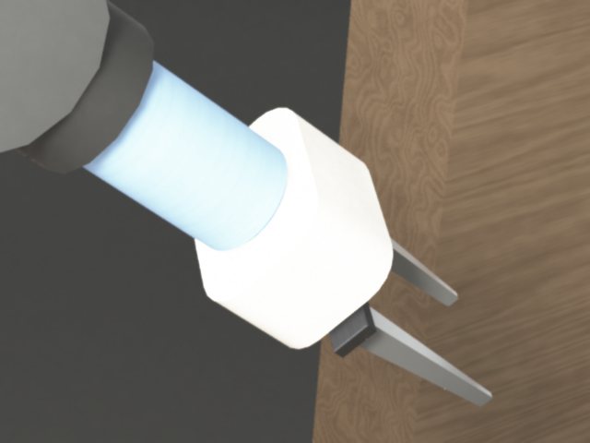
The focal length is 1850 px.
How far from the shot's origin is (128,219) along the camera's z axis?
2.75 m

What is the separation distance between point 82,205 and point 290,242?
212.9 centimetres

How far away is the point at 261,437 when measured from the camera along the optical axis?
2337 millimetres

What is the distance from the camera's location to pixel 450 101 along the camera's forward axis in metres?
1.43

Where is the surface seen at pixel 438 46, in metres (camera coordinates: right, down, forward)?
(0.110, -0.134, 1.424)

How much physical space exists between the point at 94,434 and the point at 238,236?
1672 millimetres

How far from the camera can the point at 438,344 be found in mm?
1554

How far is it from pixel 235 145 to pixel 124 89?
0.06 meters

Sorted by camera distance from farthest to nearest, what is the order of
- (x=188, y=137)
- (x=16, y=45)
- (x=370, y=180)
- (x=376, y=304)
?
(x=376, y=304)
(x=370, y=180)
(x=188, y=137)
(x=16, y=45)

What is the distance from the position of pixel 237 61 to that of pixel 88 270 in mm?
704

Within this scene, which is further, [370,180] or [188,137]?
[370,180]

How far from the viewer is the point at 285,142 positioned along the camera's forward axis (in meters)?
0.71

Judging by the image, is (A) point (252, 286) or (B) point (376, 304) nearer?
(A) point (252, 286)

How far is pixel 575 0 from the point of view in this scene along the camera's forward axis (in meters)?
1.45

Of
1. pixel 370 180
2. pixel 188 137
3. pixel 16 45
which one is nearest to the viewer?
pixel 16 45

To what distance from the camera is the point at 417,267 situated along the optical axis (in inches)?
30.85

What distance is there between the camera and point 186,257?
2.68 meters

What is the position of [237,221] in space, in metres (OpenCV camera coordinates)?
(-0.021, 0.000, 0.680)

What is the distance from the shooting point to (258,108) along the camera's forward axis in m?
3.07

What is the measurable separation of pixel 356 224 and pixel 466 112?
0.76m

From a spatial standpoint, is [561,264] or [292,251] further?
[561,264]

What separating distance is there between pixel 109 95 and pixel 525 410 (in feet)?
3.60

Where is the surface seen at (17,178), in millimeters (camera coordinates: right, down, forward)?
(-423, -65, 2832)
